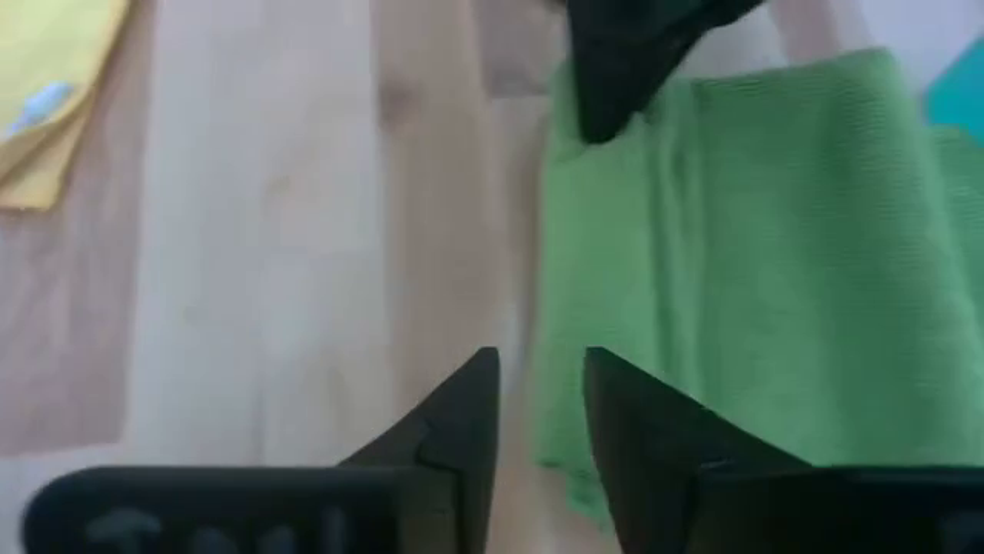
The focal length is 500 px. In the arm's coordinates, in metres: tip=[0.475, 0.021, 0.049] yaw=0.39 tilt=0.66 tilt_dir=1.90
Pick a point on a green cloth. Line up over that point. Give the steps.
Green cloth: pixel (763, 230)
Going straight down, the gripper lands at: (515, 388)
Error right in the image ≈ 0.094 m
Error up in the image ≈ 0.059 m
Image right, in the arm's axes = (cos(yaw), sin(yaw)) = (cos(0.39), sin(0.39)) = (0.925, 0.380)
Image up, in the arm's axes = (-sin(yaw), cos(yaw)) = (-0.380, 0.925)
Move = error right * image right + error up * image up = 0.094 * (0.925, 0.380) + 0.059 * (-0.380, 0.925) = (0.065, 0.090) m
New position = tip + move = (0.475, 0.021) + (0.065, 0.090) = (0.540, 0.111) m
Distance to move = sqrt(0.065^2 + 0.090^2) = 0.111 m
Lined up before the move (within 0.02 m)? 0.111 >= 0.02, so no
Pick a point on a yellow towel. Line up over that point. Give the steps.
Yellow towel: pixel (59, 33)
Going straight down, the gripper lands at: (515, 388)
Error right in the image ≈ -0.177 m
Error up in the image ≈ 0.134 m
Image right, in the arm's axes = (cos(yaw), sin(yaw)) = (cos(0.39), sin(0.39)) = (0.925, 0.380)
Image up, in the arm's axes = (-sin(yaw), cos(yaw)) = (-0.380, 0.925)
Move = error right * image right + error up * image up = -0.177 * (0.925, 0.380) + 0.134 * (-0.380, 0.925) = (-0.215, 0.057) m
New position = tip + move = (0.475, 0.021) + (-0.215, 0.057) = (0.260, 0.078) m
Distance to move = sqrt((-0.215)^2 + 0.057^2) = 0.222 m
Lined up before the move (within 0.02 m)? 0.222 >= 0.02, so no
